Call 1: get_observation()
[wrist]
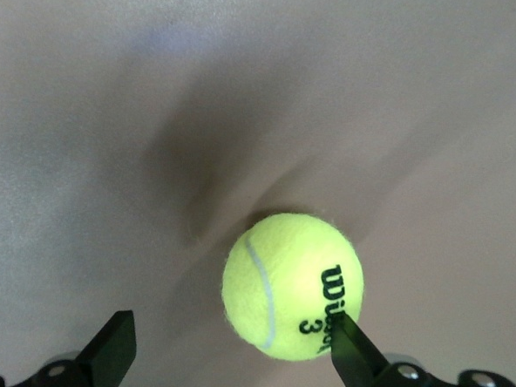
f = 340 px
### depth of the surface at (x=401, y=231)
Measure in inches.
8.2 inches

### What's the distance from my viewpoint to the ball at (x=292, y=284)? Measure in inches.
5.3 inches

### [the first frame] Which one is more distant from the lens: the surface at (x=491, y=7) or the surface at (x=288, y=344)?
the surface at (x=491, y=7)

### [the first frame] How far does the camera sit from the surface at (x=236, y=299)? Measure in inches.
5.8 inches

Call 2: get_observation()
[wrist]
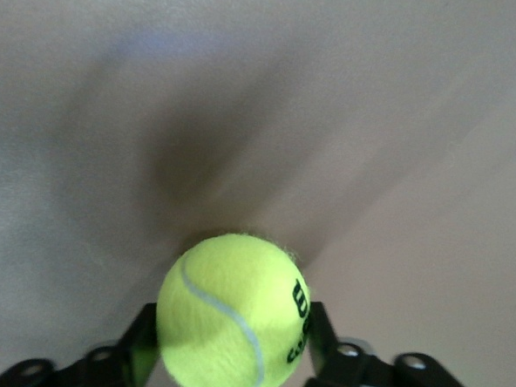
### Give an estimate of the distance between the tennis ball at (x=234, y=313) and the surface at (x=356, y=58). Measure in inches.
4.7 inches

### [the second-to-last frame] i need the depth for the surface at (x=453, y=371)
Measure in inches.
11.1 inches

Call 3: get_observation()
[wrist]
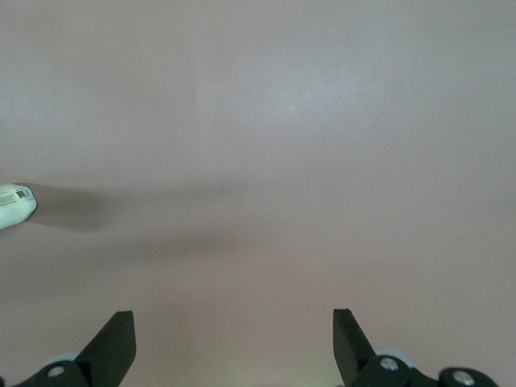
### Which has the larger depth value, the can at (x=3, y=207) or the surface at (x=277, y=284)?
the surface at (x=277, y=284)

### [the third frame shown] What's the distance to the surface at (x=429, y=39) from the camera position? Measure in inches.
23.2 inches

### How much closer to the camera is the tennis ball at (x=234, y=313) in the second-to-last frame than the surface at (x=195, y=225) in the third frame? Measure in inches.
20.4 inches

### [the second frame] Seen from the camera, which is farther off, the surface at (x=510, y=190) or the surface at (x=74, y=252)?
the surface at (x=510, y=190)

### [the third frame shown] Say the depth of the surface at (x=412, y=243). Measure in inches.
25.8 inches

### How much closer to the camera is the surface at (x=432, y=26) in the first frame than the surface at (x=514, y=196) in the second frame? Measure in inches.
2.2 inches

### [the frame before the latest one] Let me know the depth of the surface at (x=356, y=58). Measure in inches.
5.8 inches

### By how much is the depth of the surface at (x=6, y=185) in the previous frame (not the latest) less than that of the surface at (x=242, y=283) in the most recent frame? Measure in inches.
21.0 inches

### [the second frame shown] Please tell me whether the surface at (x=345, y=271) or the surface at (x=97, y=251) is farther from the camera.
the surface at (x=345, y=271)

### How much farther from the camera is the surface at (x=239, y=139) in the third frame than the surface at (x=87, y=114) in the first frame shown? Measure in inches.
18.5 inches

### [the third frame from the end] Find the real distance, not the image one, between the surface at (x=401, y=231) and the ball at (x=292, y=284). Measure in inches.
4.2 inches

